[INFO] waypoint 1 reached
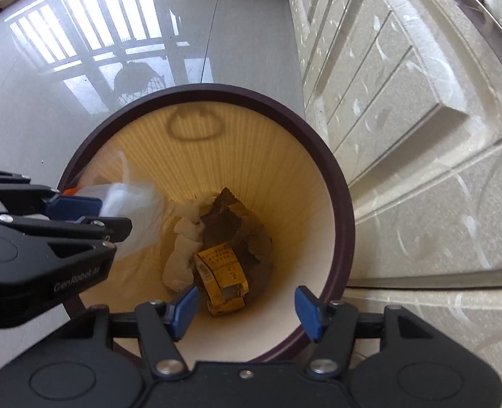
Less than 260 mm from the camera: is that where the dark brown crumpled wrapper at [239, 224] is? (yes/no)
No
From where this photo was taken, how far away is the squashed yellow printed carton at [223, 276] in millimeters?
339
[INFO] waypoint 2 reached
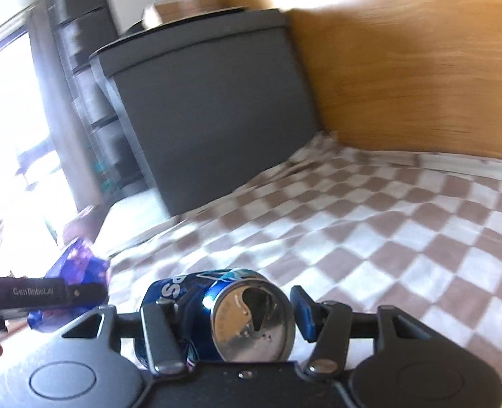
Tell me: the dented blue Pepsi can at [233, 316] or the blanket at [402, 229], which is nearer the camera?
dented blue Pepsi can
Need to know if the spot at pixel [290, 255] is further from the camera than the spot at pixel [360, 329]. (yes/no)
Yes
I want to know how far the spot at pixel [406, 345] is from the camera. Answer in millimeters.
55
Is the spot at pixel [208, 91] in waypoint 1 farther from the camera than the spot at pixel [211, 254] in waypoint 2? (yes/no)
No
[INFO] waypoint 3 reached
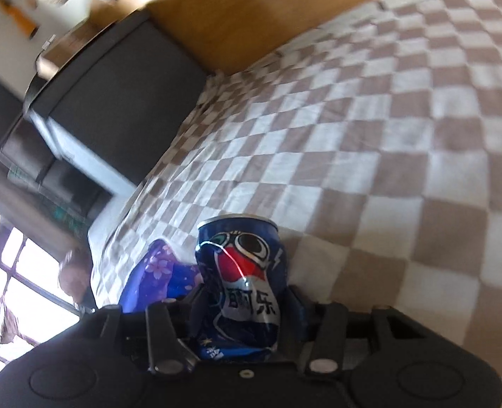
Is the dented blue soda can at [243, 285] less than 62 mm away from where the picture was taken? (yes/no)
No
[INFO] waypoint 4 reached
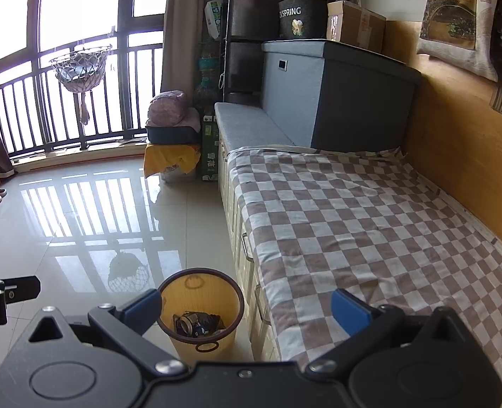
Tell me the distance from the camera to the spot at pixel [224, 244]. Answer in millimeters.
1220
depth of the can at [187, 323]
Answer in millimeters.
708
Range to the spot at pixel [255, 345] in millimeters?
659
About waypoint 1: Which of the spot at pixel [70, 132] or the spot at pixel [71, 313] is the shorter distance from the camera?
spot at pixel [71, 313]
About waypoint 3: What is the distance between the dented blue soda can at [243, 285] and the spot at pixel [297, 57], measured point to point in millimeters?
437
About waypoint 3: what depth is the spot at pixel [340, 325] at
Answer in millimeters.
73
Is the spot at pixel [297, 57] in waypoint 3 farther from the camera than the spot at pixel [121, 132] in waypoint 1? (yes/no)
Yes
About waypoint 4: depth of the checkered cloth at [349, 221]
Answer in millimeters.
506
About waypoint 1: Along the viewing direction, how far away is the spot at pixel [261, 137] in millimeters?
246
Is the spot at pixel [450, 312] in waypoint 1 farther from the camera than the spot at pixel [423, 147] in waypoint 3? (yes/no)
No
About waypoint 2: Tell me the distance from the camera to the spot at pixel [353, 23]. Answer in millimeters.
321
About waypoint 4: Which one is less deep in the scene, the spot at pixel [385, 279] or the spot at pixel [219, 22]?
spot at pixel [385, 279]
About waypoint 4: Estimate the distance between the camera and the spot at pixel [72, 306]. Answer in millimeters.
821
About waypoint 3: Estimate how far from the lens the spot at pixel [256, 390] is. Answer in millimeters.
46
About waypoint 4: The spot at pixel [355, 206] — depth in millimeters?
559
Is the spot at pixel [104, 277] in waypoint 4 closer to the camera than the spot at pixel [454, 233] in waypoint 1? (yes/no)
No
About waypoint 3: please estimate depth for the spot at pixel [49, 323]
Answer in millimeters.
1452
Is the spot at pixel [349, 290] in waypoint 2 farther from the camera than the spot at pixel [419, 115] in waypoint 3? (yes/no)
Yes
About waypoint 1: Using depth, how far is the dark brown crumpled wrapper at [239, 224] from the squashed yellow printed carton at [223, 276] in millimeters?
78
